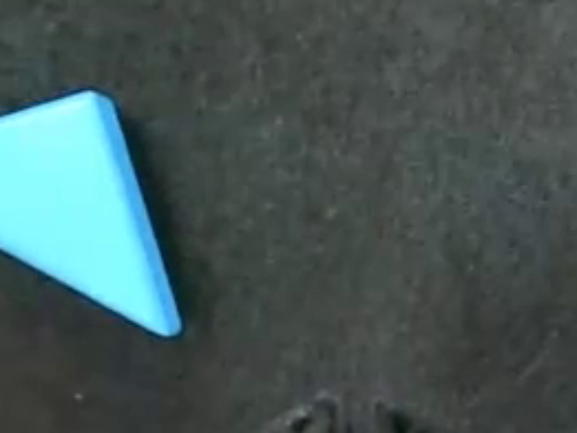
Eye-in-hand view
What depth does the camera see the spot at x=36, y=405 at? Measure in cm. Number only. 15.1
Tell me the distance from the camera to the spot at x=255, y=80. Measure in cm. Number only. 14.5
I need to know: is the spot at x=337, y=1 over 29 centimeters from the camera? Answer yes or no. no
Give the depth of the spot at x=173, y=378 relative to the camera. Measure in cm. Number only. 14.8
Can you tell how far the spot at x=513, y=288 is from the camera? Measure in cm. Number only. 14.0
